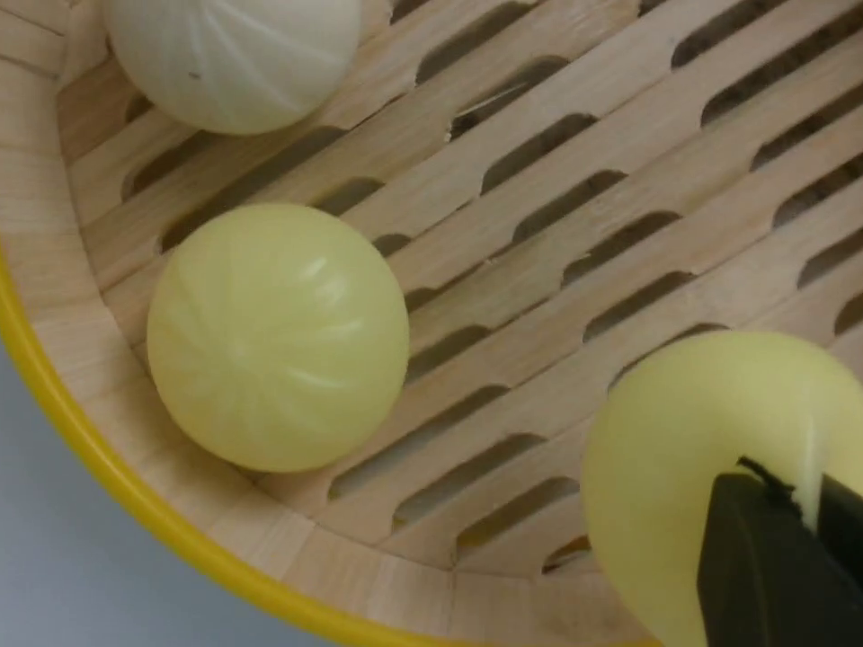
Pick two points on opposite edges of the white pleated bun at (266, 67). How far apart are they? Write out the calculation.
Real span ≈ 4.4 cm
Edge pixels: (123, 67), (348, 67)
Apparent span = 348 - 123 = 225 px
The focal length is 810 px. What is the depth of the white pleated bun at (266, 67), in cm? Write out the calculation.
Depth = focal length * real span / apparent span = 810 * 4.4 / 225 = 15.8 cm
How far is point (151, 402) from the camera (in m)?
0.181
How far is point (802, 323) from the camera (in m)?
0.187
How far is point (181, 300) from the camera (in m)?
0.157
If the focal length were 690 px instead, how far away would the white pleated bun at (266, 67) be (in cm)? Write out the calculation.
Depth = focal length * real span / apparent span = 690 * 4.4 / 225 = 13.5 cm
